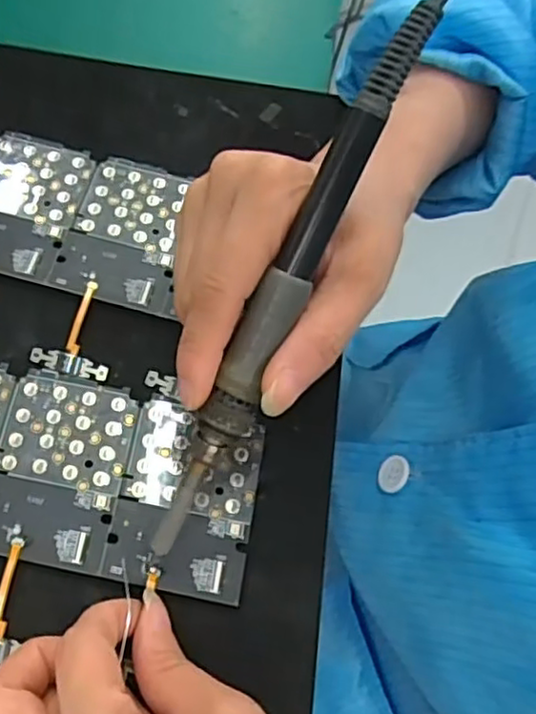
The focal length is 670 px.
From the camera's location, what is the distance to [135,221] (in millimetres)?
322

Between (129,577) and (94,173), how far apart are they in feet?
0.643

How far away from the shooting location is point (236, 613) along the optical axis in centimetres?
26.2

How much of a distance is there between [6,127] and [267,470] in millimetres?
222

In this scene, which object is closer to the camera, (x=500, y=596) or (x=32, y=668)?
(x=32, y=668)

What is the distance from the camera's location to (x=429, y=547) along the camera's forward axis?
0.319 metres

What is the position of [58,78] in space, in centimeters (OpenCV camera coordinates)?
(-11.7, -15.3, 36.1)

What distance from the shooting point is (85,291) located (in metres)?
0.302

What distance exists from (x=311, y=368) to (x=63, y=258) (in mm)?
146

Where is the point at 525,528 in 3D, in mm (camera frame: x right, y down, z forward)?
(95, 66, 271)

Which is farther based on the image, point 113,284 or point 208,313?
point 113,284

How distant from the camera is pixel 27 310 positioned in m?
0.297

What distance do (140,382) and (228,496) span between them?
0.203ft

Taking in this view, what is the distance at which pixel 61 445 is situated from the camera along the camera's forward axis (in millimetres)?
273

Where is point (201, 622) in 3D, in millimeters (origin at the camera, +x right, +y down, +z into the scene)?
(-27, 104, 257)

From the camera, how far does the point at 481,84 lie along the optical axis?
317 millimetres

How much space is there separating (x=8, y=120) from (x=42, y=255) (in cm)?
8.8

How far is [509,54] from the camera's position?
0.312 meters

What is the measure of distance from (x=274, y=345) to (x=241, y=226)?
0.135 ft

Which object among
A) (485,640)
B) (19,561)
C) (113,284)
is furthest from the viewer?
(113,284)

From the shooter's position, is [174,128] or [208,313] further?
[174,128]

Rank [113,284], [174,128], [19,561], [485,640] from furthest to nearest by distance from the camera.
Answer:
[174,128] > [113,284] > [485,640] > [19,561]

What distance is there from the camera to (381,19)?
1.053ft
